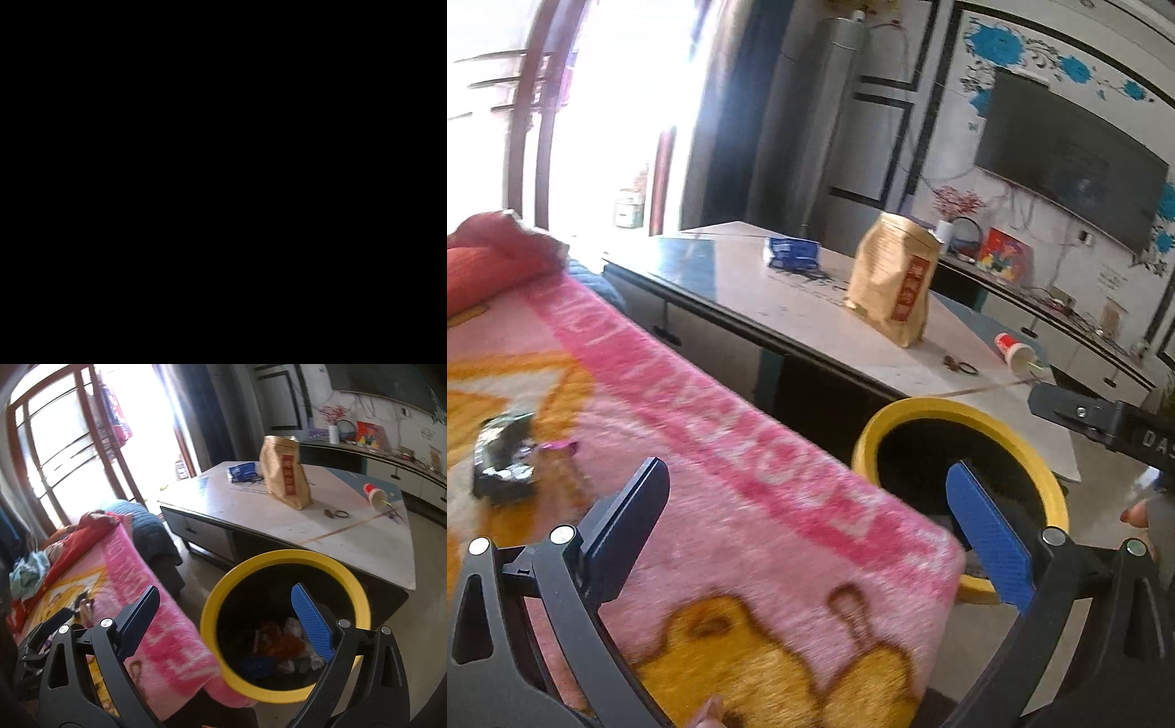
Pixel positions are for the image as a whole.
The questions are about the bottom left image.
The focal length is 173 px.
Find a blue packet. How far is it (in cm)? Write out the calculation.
Pixel: (242, 472)
Edges: (227, 476), (255, 469)
Size in the image = sqrt((255 - 227)^2 + (476 - 469)^2) = 29 px
Real size ≈ 15.1 cm
Depth = focal length * real size / size in the image = 173 * 15.1 / 29 = 90.1 cm
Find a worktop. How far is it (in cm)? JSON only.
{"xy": [350, 538], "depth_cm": 39.6}
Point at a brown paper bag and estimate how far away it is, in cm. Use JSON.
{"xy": [285, 473], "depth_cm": 50.3}
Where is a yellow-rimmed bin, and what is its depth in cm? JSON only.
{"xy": [282, 557], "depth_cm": 31.9}
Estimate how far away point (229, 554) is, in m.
0.794
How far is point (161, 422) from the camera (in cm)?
189.8
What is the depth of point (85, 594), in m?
0.279
